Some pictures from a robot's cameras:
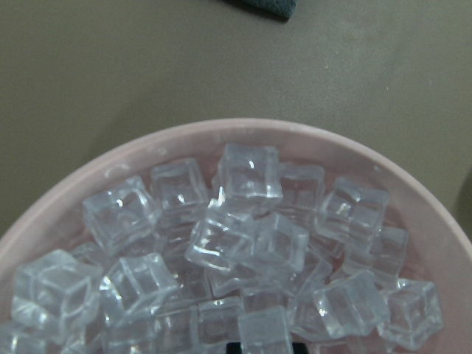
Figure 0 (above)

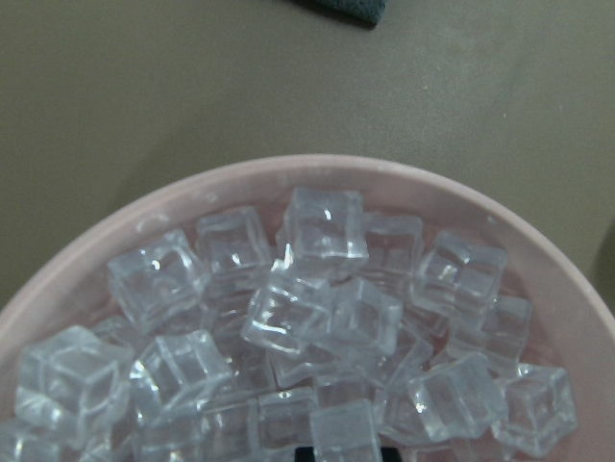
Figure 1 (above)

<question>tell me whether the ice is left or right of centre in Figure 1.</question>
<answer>left</answer>
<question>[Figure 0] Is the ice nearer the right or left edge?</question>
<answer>left</answer>
